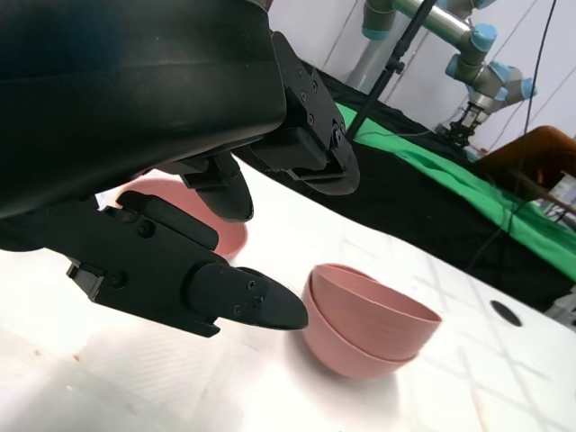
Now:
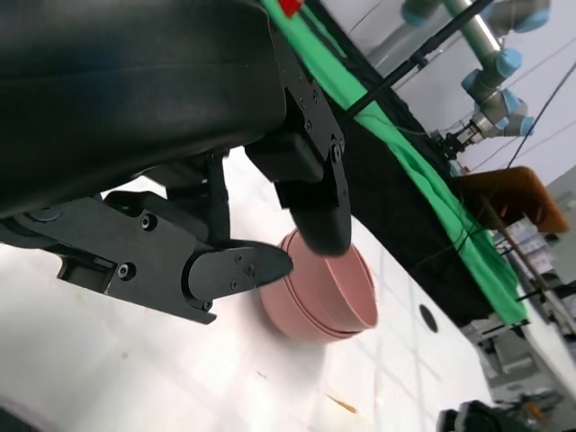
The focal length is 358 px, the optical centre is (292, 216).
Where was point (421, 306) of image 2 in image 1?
[492, 302]
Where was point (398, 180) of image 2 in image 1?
[418, 183]
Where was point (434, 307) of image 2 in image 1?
[507, 299]
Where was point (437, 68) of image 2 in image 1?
[417, 69]
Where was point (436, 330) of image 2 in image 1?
[519, 323]
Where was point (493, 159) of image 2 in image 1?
[507, 131]
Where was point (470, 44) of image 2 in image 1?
[439, 35]
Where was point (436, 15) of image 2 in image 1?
[397, 22]
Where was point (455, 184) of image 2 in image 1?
[478, 168]
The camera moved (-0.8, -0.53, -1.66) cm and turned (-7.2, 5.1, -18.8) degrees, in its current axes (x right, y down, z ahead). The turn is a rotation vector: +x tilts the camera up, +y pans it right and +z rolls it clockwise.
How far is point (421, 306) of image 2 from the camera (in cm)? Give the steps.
In image 1: (492, 302)
Lens distortion: small
With the camera's turn undone = (492, 302) rotated by (7.2, -5.1, 18.8) degrees = (419, 304)
Parallax in x = 419 - 421 = -2 px, too small to triangulate
Estimated depth: about 69.4 cm
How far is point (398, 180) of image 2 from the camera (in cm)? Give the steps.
In image 1: (418, 183)
Lens distortion: small
With the camera's turn undone = (418, 183) rotated by (7.2, -5.1, 18.8) degrees = (396, 176)
Parallax in y = 176 - 180 = -4 px, too small to triangulate
Estimated depth: about 90.0 cm
